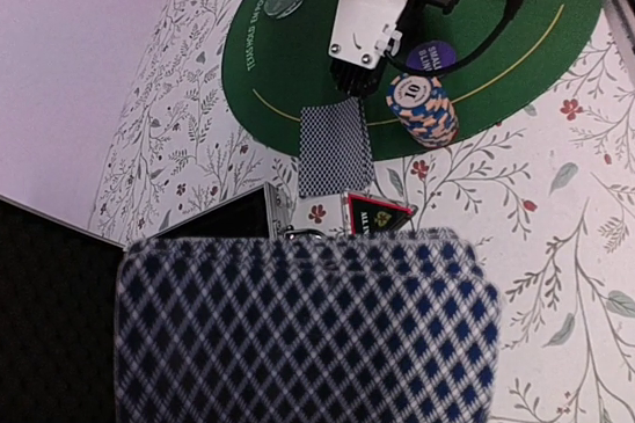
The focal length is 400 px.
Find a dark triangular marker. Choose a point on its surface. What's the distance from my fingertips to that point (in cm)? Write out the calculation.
Where the fingertips would meet: at (319, 412), depth ≈ 9.4 cm
Dark triangular marker: at (371, 214), depth ≈ 31.0 cm
Ahead = object depth - fingertip depth = 31.0 - 9.4 = 21.6 cm
Right of the fingertips ≈ 4.2 cm
Down from the fingertips ≈ -5.0 cm
Total distance = √(ahead² + right² + down²) = √(21.6² + 4.2² + (-5.0)²) = 22.6 cm
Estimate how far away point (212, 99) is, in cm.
48.1
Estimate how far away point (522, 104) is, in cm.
27.2
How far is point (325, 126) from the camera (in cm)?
35.2
